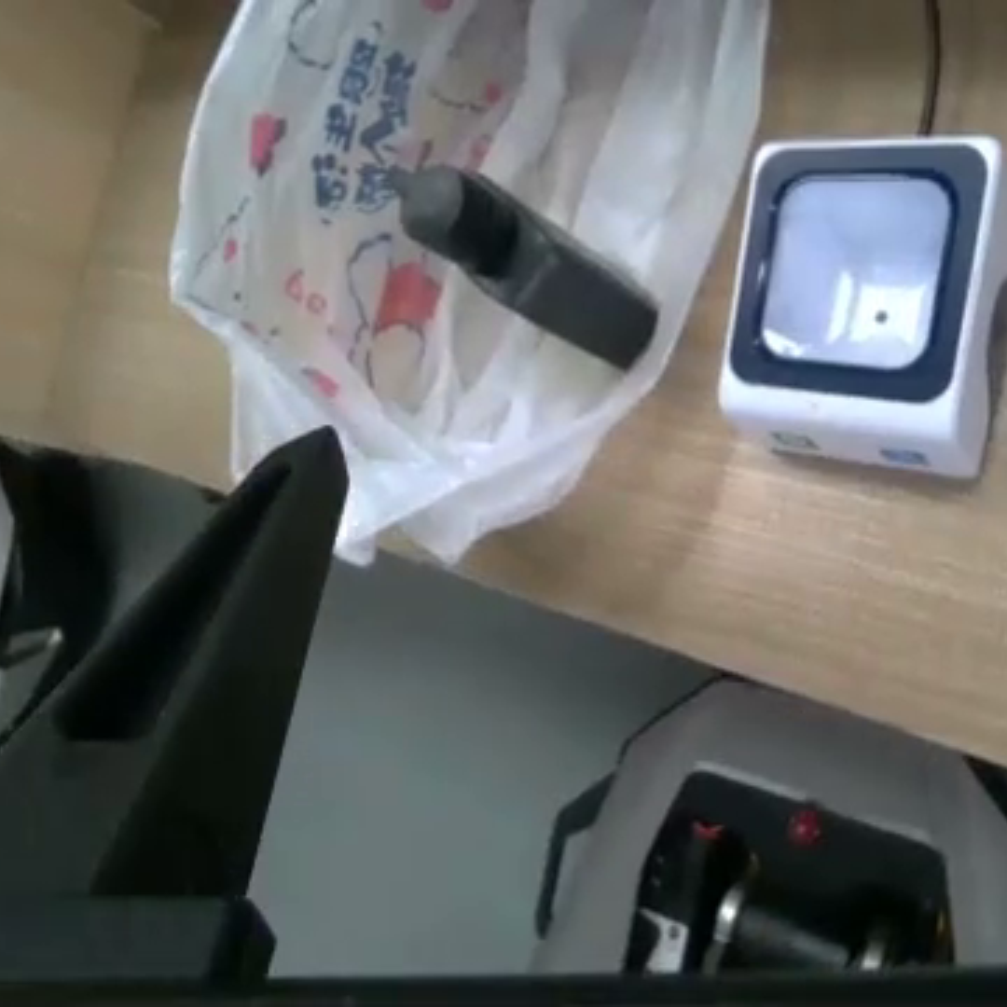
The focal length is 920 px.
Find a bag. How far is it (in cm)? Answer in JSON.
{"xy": [586, 99], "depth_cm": 46.9}
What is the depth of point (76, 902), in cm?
6.1
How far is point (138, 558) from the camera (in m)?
1.694
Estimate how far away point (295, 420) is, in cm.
40.3
